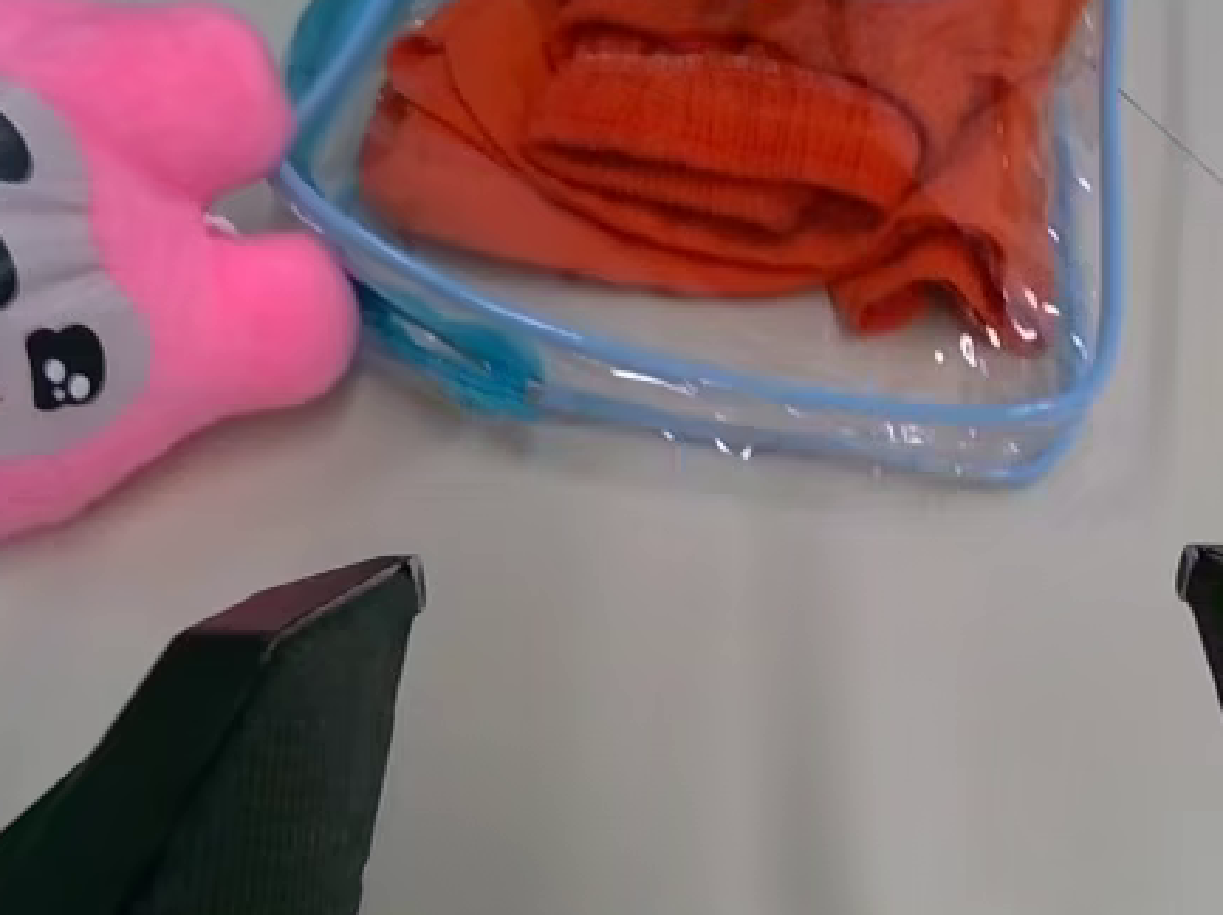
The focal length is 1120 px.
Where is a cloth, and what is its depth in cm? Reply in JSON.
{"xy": [636, 114], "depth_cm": 26.1}
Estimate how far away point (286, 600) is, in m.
0.084
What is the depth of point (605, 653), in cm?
22.6
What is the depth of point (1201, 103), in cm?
35.1
